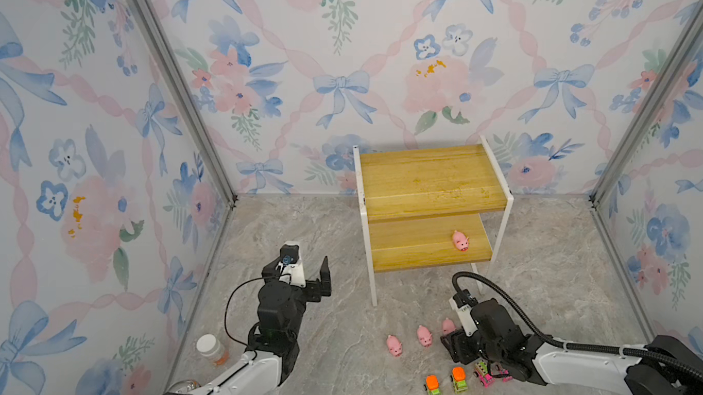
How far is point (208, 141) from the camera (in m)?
1.080
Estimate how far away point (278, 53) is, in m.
0.911
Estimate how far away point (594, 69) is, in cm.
94.0
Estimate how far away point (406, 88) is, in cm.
98.4
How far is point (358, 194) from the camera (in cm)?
73.5
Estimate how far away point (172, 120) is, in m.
0.965
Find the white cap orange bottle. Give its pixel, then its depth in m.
(208, 346), 0.835 m
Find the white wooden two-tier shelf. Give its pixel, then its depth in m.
(434, 208), 0.749 m
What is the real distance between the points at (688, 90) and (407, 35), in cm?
66.4
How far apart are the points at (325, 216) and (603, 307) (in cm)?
80.7
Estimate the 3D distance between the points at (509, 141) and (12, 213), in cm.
106.6
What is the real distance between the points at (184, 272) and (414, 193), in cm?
66.8
